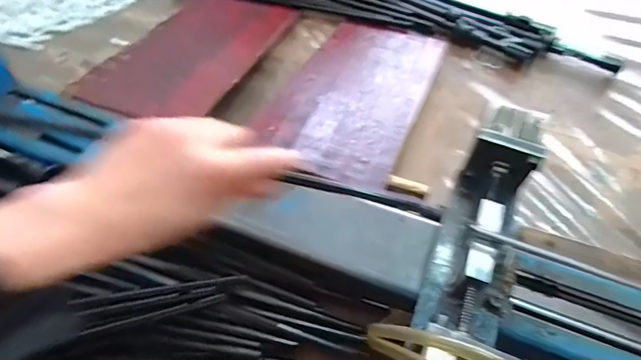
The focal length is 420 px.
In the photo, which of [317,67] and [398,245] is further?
[317,67]

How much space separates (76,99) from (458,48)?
0.539 meters

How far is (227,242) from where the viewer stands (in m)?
0.402

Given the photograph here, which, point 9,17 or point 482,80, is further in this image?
point 9,17

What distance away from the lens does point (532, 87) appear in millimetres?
606

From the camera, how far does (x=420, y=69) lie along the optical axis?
0.579 m

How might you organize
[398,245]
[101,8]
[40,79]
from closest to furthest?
1. [398,245]
2. [40,79]
3. [101,8]

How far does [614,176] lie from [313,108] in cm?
39.4

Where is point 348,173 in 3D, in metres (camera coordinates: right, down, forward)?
(0.028, -0.007, 0.428)

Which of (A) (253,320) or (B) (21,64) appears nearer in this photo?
(A) (253,320)

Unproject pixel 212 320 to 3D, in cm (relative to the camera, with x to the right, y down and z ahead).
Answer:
(-9.7, 12.6, 37.3)

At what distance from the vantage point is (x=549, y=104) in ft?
1.908

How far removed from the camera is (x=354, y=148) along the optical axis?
0.451 meters

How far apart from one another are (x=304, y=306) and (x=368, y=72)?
1.055ft

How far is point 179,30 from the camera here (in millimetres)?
577

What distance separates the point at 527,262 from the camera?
0.369 metres

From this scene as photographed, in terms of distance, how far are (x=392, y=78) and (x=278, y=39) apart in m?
0.190

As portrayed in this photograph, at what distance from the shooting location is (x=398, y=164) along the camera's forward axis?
0.541 metres

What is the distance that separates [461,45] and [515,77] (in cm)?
9.4

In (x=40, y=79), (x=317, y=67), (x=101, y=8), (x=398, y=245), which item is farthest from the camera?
(x=101, y=8)

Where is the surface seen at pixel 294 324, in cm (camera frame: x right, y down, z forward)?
(-2.4, 13.3, 38.1)

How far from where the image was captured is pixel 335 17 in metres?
0.683

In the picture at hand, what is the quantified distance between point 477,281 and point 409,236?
0.091 meters
